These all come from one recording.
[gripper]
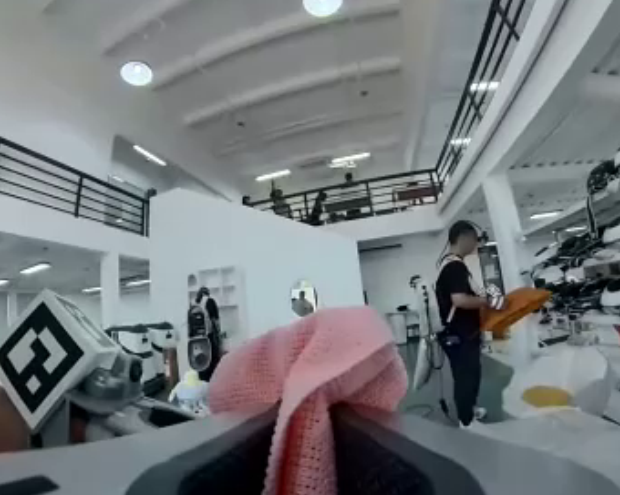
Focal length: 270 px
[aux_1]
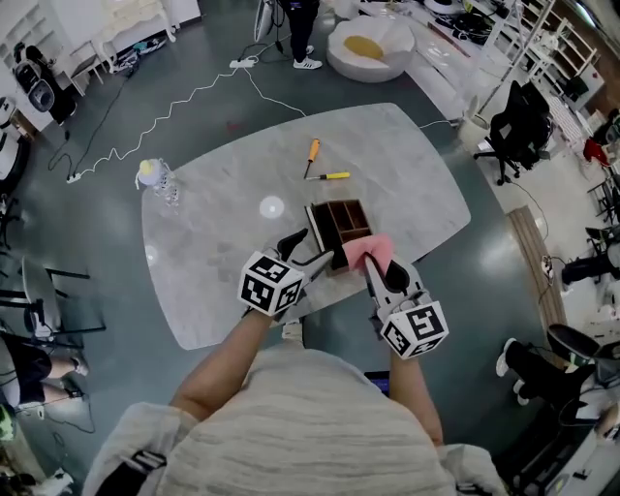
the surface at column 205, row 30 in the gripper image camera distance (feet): 14.4
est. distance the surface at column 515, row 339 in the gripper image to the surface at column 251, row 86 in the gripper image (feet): 22.6
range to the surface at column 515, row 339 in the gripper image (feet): 8.4
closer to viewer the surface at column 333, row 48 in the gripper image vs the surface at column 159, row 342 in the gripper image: surface at column 159, row 342 in the gripper image
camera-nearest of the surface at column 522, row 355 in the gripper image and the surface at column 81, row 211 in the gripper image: surface at column 522, row 355 in the gripper image
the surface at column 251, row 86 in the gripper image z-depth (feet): 19.4
